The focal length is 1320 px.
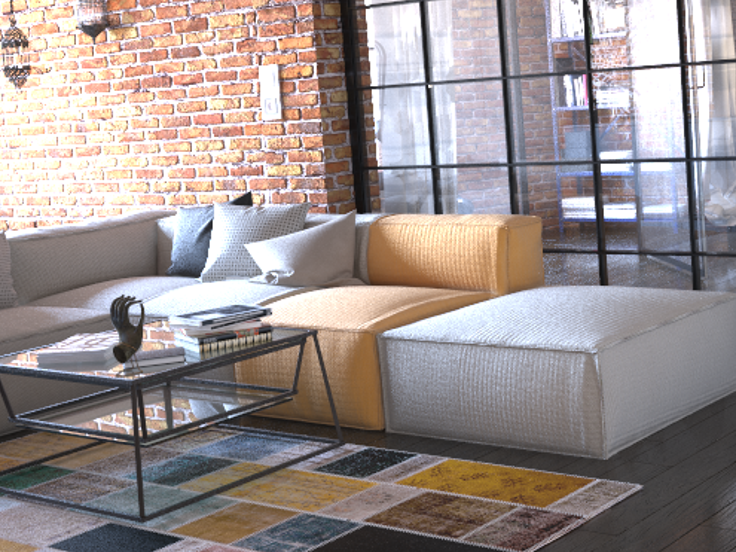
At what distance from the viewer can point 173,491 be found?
4081 millimetres

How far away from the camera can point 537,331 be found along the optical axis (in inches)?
166

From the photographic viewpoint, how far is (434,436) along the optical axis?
4454 millimetres

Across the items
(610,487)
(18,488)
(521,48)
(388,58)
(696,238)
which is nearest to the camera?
(610,487)

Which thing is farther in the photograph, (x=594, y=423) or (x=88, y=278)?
(x=88, y=278)

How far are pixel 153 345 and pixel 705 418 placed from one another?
1828 millimetres

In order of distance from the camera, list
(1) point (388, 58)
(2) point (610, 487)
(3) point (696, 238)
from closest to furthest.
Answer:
(2) point (610, 487) < (3) point (696, 238) < (1) point (388, 58)

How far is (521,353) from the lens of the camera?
13.6 feet

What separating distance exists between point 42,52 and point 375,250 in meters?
2.84

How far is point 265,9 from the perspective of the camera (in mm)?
6200

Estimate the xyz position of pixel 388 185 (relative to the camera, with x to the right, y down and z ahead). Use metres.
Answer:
(0.10, -0.42, 6.13)

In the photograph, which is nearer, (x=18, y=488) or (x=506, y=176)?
(x=18, y=488)

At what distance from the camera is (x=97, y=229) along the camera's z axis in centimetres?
622

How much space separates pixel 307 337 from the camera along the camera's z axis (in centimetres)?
432

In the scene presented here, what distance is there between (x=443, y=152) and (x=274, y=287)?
1.09 meters

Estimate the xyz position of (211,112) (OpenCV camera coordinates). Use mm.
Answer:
(-767, -809, 6547)

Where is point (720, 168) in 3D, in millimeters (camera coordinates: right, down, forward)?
(1368, -413, 5020)

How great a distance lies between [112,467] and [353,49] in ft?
8.27

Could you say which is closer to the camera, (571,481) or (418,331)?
(571,481)

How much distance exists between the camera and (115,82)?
6992 mm

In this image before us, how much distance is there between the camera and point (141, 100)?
22.5 ft

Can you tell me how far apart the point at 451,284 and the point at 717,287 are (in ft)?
3.44

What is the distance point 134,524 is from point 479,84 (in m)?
2.69
